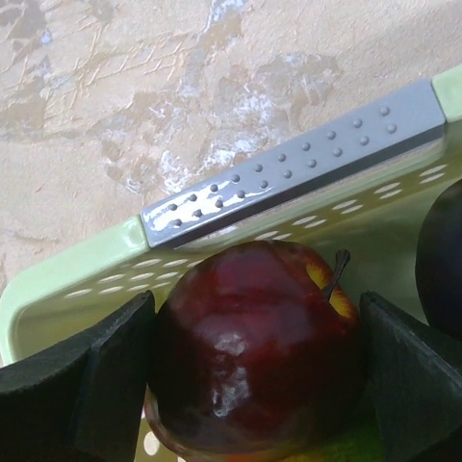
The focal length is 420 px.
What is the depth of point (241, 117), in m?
0.192
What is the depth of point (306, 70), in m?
0.182
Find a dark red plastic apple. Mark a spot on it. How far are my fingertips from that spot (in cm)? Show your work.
Where the fingertips would meet: at (259, 311), depth ≈ 14.8 cm
Dark red plastic apple: at (258, 375), depth ≈ 10.7 cm
Forward = object depth − fingertip depth = 10.7 − 14.8 = -4.1 cm
Right of the fingertips ≈ 0.0 cm
Down from the fingertips ≈ 1.0 cm
Straight-line distance = √(forward² + right² + down²) = √((-4.1)² + 0.0² + 1.0²) = 4.2 cm
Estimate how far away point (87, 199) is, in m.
0.222
